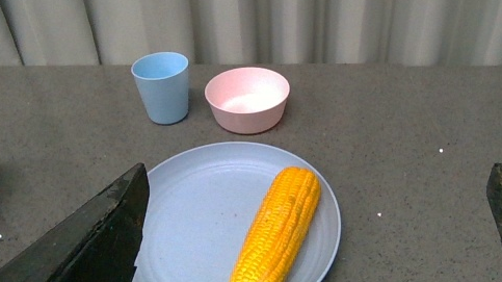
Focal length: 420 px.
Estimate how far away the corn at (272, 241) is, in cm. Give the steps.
Physical size: about 4.9 cm
Endpoints: (248, 230), (298, 253)
Size in the image = sqrt((298 - 248)^2 + (253 - 230)^2) = 55 px
Distance = focal length * physical size / size in the image = 420 * 4.9 / 55 = 37.4 cm
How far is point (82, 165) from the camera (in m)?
0.515
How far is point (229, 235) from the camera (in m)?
0.413
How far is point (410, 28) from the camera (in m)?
0.728
